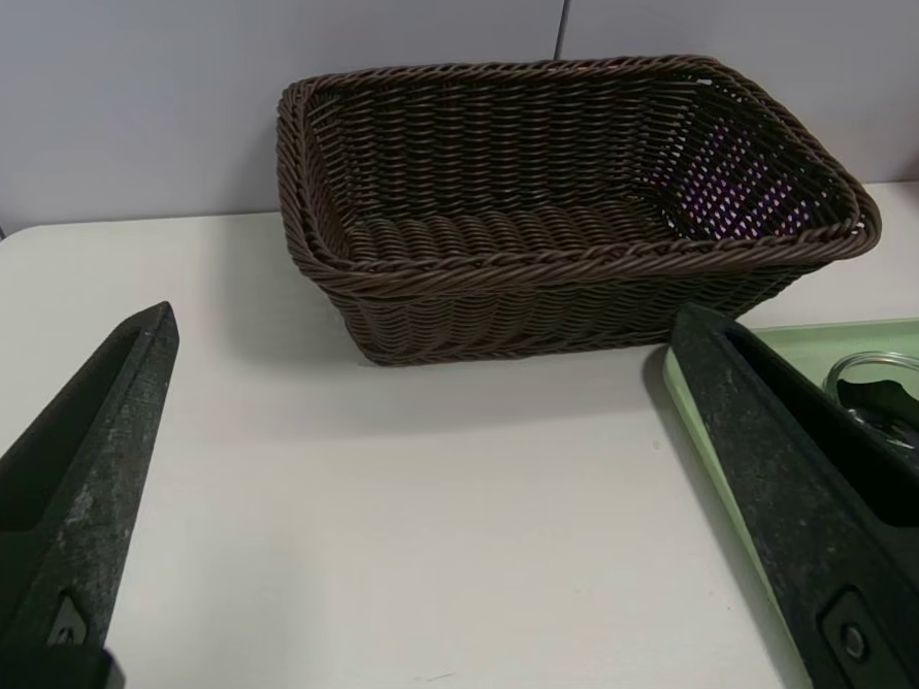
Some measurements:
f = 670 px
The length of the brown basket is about 0.298 m.
